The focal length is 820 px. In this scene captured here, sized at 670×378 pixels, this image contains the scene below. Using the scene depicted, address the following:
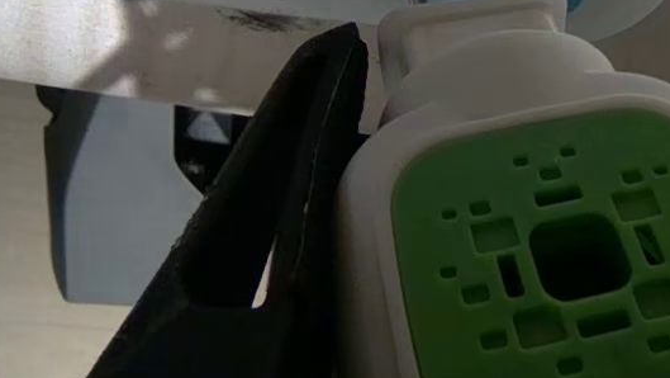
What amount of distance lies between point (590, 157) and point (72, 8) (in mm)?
128

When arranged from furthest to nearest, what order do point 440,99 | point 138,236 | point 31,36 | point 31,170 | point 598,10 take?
point 31,170
point 138,236
point 31,36
point 598,10
point 440,99

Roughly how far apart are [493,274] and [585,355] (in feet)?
0.040

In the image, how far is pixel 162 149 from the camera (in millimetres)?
845

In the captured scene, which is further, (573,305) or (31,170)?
(31,170)

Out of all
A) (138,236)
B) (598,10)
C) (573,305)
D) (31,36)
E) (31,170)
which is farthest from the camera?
(31,170)

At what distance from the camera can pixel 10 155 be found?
3.949ft

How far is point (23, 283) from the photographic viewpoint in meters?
1.368

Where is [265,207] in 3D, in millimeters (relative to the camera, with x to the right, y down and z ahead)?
(-8, 2, 106)

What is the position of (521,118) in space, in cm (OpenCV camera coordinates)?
(2.1, -0.8, 9.0)

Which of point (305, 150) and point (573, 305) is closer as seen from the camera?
point (573, 305)

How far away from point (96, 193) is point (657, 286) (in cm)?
84.9

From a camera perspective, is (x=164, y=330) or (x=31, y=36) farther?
(x=31, y=36)

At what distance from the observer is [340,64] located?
121mm

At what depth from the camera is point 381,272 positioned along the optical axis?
0.086 meters

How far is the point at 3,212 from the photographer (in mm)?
1276

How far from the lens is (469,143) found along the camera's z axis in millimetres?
90

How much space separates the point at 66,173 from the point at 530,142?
32.93 inches

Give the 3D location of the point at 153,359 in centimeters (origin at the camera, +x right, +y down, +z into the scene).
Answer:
(-1.6, 1.5, 8.2)

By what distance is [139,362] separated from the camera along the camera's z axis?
0.269 ft

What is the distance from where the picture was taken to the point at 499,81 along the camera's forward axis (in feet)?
0.324

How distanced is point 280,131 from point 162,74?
0.085 m
